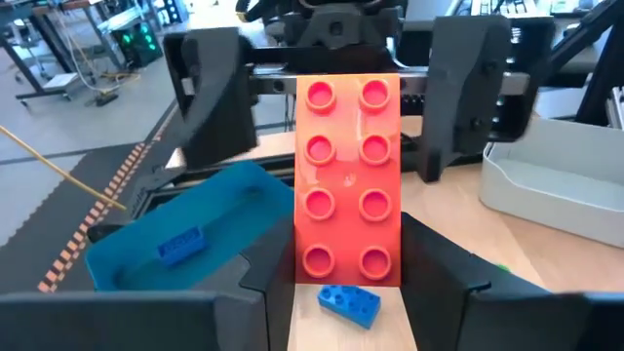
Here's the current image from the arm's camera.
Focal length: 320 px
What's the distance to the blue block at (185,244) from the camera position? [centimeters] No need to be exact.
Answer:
around 43 cm
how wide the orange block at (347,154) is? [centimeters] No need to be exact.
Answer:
around 3 cm
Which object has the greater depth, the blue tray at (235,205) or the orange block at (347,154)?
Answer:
the blue tray
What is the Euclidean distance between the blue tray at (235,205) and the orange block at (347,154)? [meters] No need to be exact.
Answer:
around 0.44 m
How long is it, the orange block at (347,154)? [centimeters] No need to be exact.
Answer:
around 6 cm
